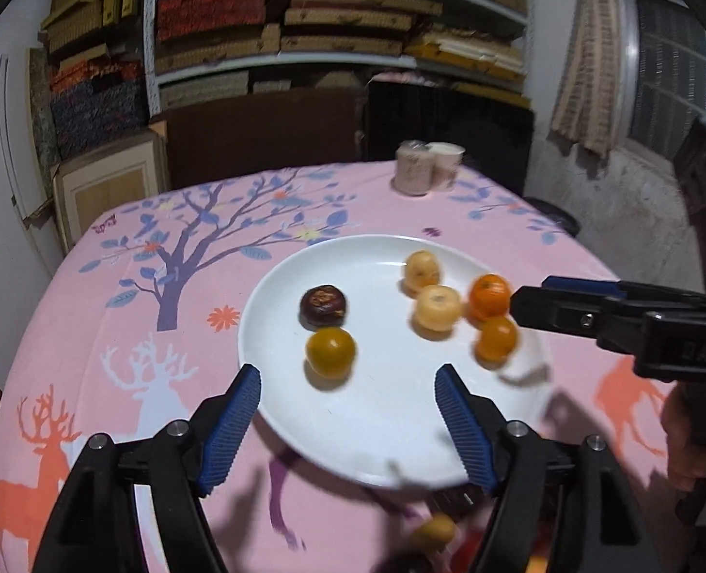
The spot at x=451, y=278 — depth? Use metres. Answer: 0.311 m
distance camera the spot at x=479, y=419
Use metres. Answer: 0.080 m
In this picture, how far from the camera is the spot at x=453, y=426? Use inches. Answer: 3.7 in
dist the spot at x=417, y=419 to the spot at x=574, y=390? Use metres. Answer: 0.167 m
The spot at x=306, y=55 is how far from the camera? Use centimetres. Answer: 96.6 cm
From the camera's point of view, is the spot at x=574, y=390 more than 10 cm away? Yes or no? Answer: yes
